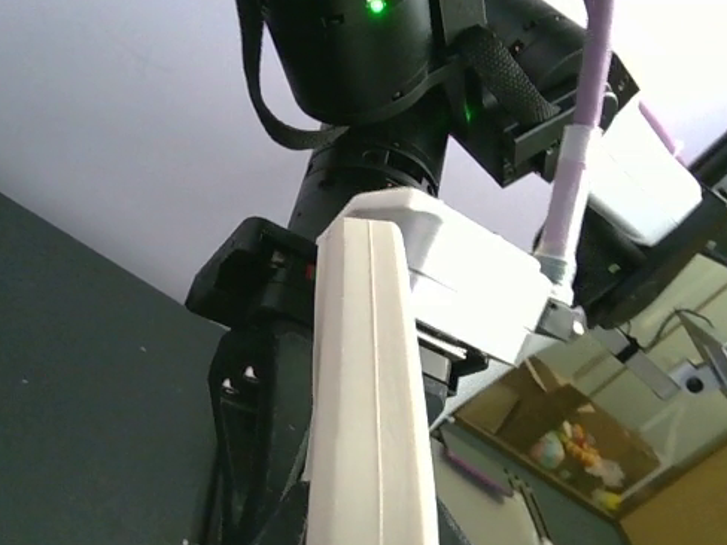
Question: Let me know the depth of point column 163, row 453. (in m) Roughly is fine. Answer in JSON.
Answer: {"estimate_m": 0.51}

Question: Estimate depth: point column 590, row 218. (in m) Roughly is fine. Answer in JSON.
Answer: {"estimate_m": 0.44}

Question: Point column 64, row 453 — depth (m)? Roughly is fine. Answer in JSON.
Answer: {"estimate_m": 0.44}

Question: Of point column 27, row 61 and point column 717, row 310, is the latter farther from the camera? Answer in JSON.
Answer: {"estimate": true}

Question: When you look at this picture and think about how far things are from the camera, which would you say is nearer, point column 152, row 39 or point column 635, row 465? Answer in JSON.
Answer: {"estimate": "point column 152, row 39"}

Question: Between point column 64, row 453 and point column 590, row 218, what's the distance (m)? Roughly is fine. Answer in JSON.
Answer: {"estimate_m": 0.44}

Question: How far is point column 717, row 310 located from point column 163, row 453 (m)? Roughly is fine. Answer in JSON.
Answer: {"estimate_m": 3.16}

